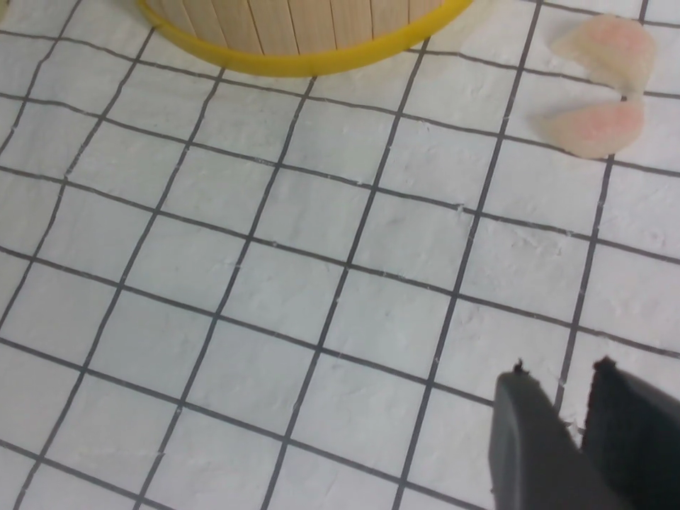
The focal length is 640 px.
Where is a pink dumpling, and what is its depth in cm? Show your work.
Location: (593, 127)
Edges: (586, 106), (597, 159)
Size in the image = √((597 - 586)² + (159 - 106)²) = 54 px
True size ≈ 2.6 cm
Depth = focal length × true size / size in the image = 640 × 2.6 / 54 = 30.8 cm
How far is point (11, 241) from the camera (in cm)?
32.2
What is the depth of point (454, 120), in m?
0.310
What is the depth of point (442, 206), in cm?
29.4
